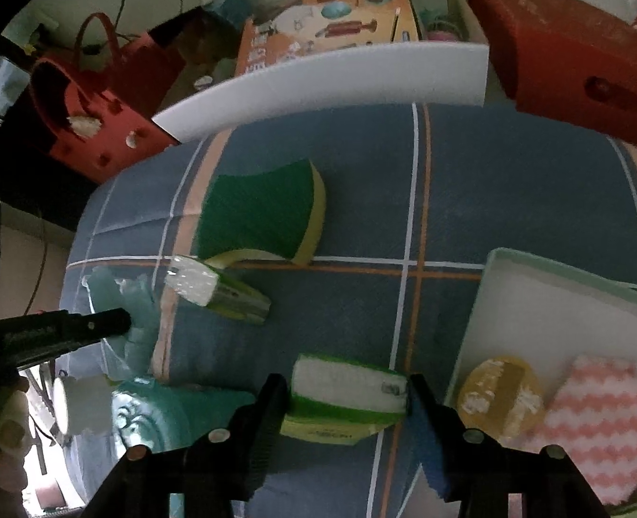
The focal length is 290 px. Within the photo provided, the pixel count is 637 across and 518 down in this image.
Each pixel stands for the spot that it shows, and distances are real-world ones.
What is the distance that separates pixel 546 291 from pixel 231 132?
326 millimetres

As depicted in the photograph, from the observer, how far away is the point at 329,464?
0.514 feet

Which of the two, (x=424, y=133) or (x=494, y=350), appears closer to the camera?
(x=494, y=350)

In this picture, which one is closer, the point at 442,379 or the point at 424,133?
the point at 442,379

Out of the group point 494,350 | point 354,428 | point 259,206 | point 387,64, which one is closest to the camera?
point 354,428

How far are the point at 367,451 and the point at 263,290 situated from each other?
13.5 cm

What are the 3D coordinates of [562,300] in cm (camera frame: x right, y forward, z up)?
(15.0, 13.2, -1.9)

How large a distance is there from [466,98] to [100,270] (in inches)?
14.77

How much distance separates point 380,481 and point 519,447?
9.1 cm

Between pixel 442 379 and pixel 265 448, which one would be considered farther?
pixel 442 379

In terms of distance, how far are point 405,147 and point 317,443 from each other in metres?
0.23

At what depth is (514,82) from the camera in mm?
230

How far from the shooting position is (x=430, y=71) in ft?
0.73

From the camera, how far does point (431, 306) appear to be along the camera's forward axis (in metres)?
0.17

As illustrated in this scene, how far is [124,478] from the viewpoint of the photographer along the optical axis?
4.9cm

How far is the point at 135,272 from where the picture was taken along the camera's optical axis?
0.28m

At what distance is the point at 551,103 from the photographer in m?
0.22

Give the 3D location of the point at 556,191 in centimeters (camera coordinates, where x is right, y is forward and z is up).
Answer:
(17.2, 15.9, 5.9)

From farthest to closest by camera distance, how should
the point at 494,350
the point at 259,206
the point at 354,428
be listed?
the point at 259,206 → the point at 494,350 → the point at 354,428

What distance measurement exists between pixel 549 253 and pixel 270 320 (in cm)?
20.2

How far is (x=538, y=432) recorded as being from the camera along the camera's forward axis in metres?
0.10

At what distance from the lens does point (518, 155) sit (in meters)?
0.18

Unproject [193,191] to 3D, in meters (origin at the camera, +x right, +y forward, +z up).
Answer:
(-0.131, 0.280, 0.073)
